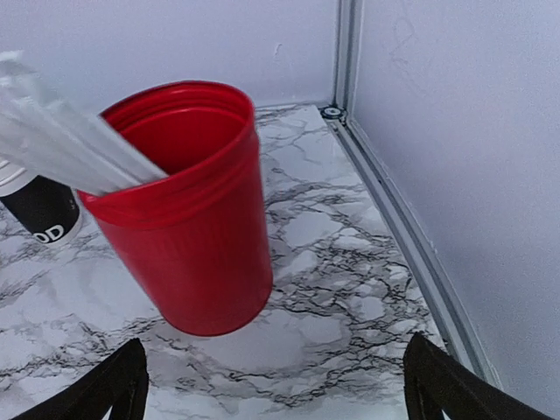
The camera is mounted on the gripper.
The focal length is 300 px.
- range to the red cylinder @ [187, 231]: 13.1 cm.
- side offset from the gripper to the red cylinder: 3.9 cm to the left.
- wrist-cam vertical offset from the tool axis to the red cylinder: 2.1 cm up.
